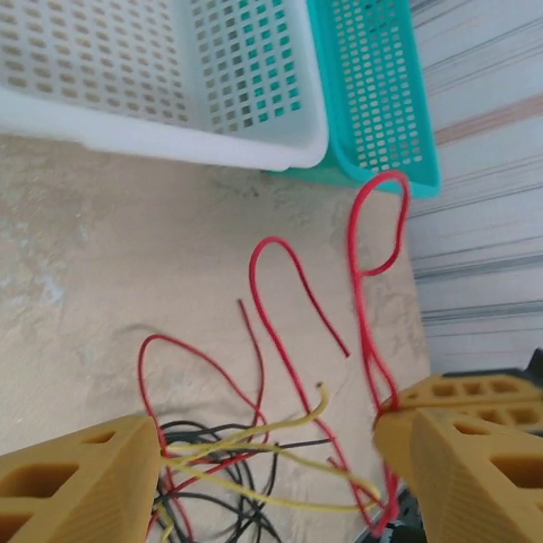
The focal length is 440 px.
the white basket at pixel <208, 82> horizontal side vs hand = left
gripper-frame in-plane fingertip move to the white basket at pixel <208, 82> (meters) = left 0.06 and up 0.05
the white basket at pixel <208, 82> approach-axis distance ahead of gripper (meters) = 0.33
